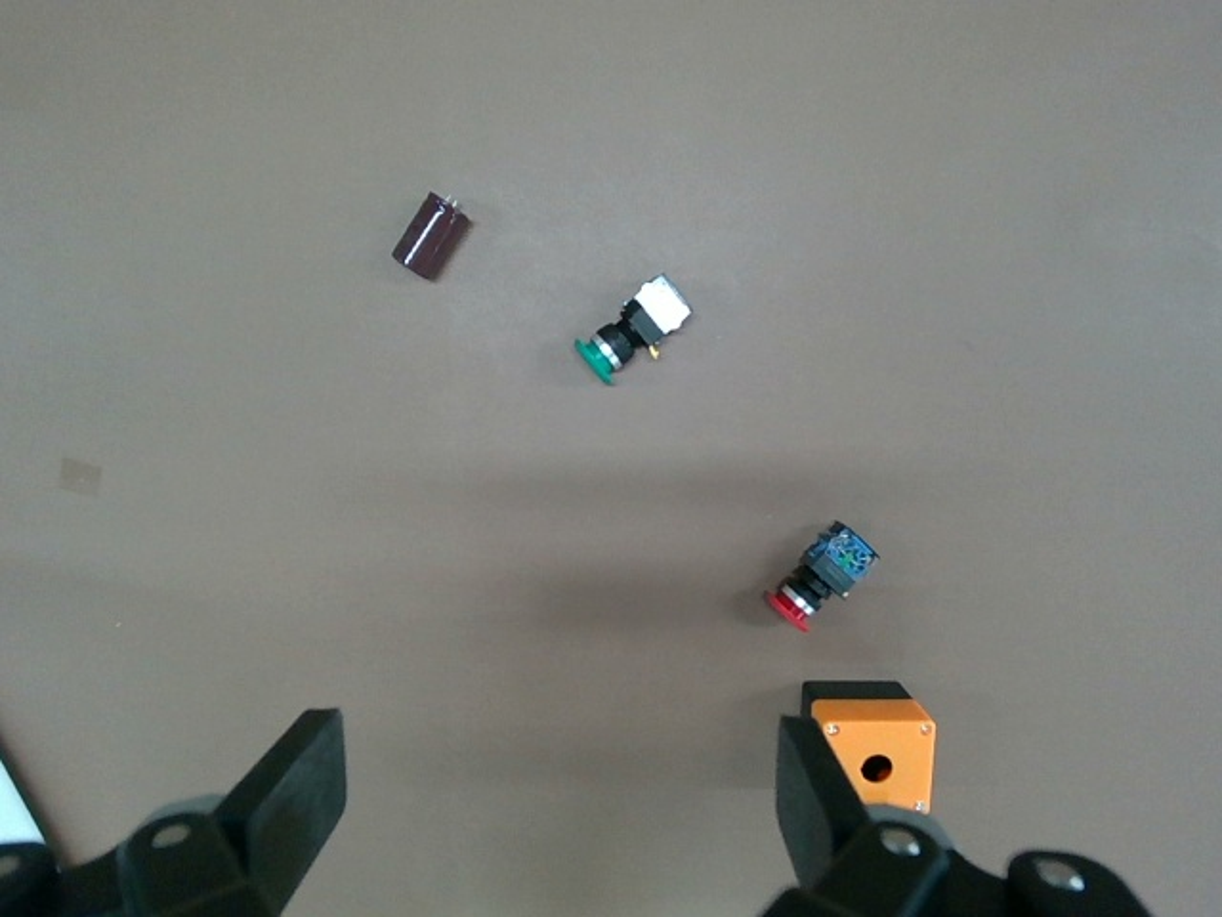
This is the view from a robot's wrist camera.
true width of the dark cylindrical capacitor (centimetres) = 3.2
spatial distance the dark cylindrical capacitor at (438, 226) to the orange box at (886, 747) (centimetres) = 46.4
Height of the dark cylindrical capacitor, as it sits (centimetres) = 2.5
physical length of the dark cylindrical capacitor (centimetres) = 5.3
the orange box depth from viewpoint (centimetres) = 50.0
